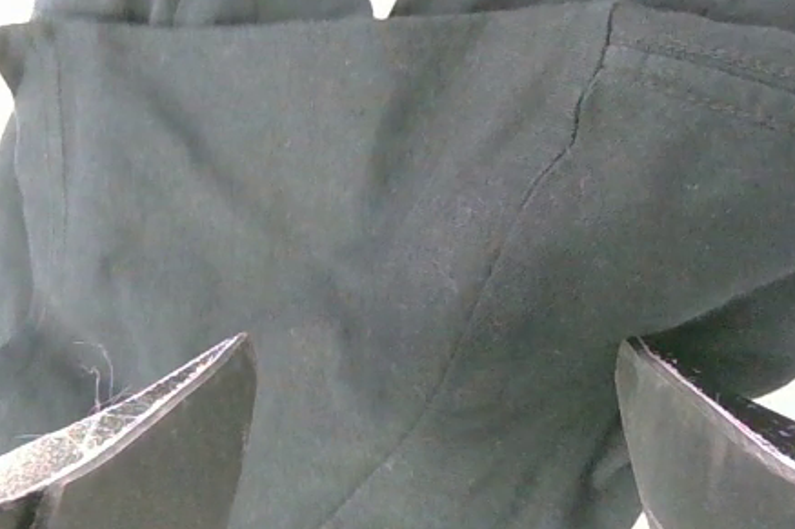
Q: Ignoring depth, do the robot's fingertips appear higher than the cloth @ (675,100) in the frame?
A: No.
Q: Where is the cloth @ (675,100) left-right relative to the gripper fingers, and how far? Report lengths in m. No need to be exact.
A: 0.04 m to the right.
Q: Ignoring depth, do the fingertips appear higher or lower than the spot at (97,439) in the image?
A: Higher.
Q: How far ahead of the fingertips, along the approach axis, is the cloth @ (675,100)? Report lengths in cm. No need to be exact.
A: 2 cm.
